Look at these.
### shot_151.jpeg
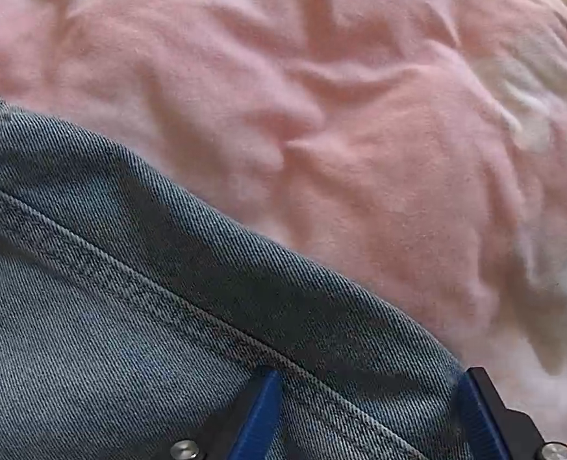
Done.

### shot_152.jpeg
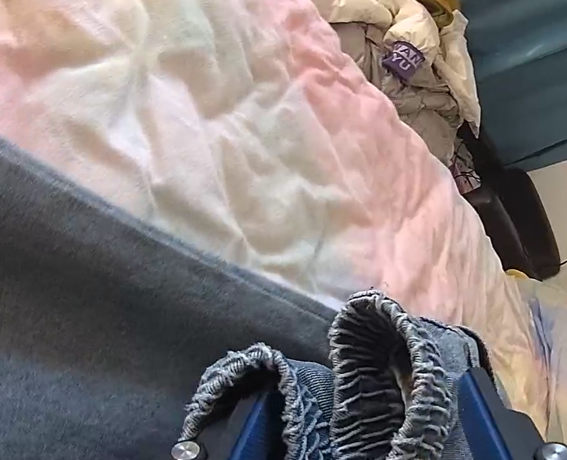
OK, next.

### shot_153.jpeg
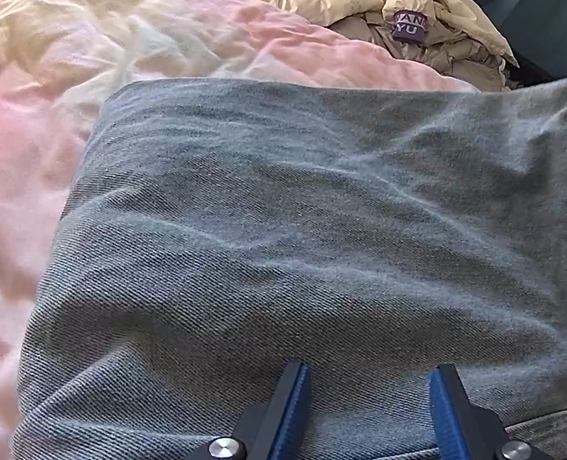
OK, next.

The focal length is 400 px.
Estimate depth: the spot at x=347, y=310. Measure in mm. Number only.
130
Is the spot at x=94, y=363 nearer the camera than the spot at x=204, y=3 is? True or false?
True
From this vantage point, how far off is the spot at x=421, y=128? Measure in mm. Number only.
219
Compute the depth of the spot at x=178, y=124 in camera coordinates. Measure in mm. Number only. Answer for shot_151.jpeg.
121
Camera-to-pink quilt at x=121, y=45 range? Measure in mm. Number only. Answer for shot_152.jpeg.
172
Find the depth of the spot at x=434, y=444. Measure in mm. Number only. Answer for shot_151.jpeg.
94
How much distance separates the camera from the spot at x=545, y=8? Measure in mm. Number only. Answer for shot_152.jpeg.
1049
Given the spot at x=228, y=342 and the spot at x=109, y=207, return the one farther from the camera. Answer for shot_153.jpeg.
spot at x=109, y=207
